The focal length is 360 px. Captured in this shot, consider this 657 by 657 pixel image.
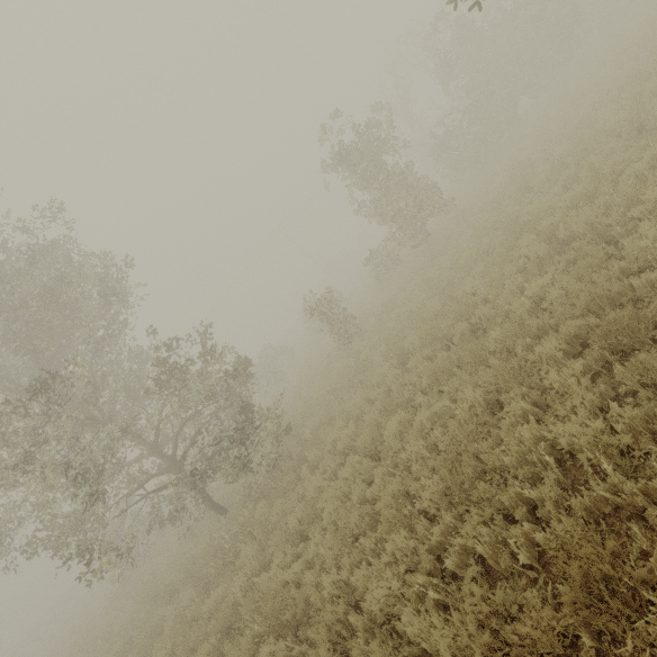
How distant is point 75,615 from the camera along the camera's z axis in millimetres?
26261

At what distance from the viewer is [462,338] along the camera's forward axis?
25.6 ft

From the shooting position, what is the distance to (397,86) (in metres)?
30.5

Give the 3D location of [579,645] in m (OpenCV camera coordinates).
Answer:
(2.08, 2.61, 2.97)

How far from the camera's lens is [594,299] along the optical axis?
5304 mm

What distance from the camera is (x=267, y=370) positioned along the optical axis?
1082 inches

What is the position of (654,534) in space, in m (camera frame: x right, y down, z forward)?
(2.80, 1.76, 3.04)

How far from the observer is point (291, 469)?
1096cm

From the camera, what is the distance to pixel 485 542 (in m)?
4.11

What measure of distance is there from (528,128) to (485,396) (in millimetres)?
17319

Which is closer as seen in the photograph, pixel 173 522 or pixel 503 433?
pixel 503 433

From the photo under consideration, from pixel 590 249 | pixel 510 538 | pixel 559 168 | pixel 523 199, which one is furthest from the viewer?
pixel 523 199

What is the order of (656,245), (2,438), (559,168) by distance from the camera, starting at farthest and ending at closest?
(559,168)
(2,438)
(656,245)

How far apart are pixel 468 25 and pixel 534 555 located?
2376cm

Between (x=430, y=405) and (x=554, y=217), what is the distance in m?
5.03

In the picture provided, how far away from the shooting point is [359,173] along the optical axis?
15801 mm

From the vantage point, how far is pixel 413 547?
4.85 metres

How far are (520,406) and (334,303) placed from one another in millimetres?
11595

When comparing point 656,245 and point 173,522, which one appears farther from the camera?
point 173,522

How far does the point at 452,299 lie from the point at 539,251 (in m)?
3.46

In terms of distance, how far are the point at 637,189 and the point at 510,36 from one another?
20121 millimetres
